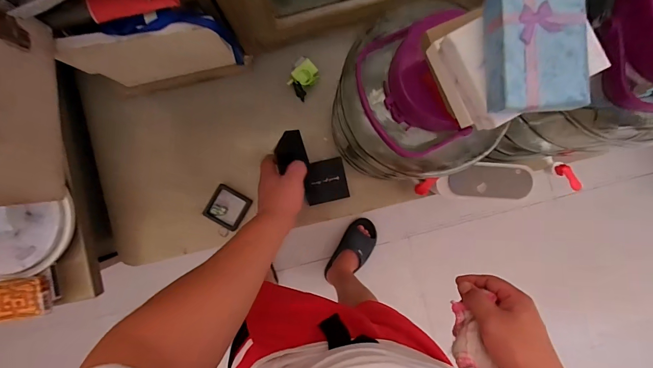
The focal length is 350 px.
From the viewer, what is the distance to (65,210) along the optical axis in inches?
20.95

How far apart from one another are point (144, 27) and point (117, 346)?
382 millimetres

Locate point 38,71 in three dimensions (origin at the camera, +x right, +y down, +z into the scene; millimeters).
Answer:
(-329, -128, 399)

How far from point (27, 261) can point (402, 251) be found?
3.645 ft

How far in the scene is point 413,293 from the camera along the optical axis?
4.397 ft

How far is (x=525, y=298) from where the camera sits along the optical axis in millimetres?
409

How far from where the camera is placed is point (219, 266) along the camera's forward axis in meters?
0.391

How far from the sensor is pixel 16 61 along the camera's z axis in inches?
14.73

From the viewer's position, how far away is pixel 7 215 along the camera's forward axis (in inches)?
18.12

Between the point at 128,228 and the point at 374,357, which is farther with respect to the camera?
the point at 128,228

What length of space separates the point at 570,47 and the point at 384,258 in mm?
1205

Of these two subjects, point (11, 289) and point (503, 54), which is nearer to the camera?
point (503, 54)

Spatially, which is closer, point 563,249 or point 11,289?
point 11,289

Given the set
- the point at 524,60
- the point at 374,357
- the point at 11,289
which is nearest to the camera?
the point at 524,60

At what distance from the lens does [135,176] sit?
67.6cm

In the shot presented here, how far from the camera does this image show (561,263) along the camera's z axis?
1.773 m

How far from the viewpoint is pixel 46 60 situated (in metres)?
0.418

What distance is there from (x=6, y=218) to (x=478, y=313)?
0.608 m

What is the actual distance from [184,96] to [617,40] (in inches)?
25.60

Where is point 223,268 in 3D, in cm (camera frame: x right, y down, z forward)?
(-11.4, 9.3, 38.9)

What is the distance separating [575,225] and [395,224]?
1.047 metres

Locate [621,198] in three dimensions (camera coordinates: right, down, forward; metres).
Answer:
(1.282, 0.063, 1.524)

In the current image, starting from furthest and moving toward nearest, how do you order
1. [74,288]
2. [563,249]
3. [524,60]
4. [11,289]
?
1. [563,249]
2. [74,288]
3. [11,289]
4. [524,60]
